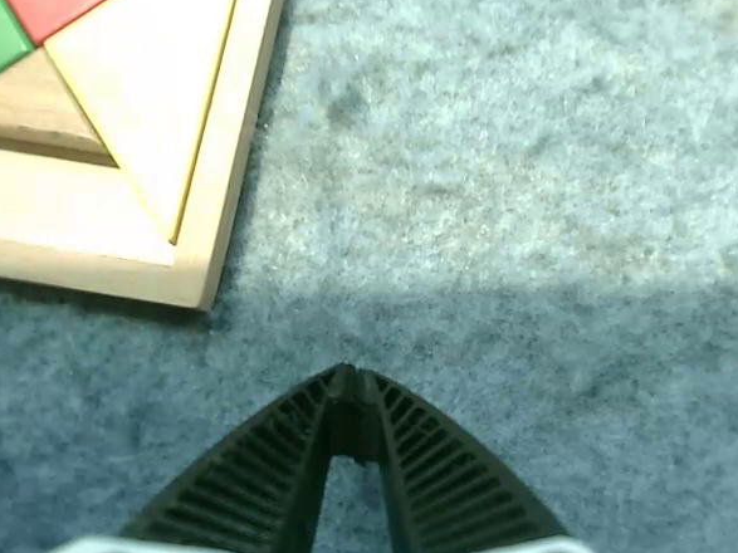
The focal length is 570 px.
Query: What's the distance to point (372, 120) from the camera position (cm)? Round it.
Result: It's roughly 15 cm from the lens.
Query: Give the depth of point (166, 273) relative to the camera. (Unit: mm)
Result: Depth: 141 mm.
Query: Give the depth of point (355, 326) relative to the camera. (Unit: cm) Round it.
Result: Looks like 14 cm.
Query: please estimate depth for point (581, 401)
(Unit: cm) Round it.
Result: It's about 13 cm away.
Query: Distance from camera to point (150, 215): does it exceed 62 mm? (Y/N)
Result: Y
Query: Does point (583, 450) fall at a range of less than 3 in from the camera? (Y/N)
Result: N
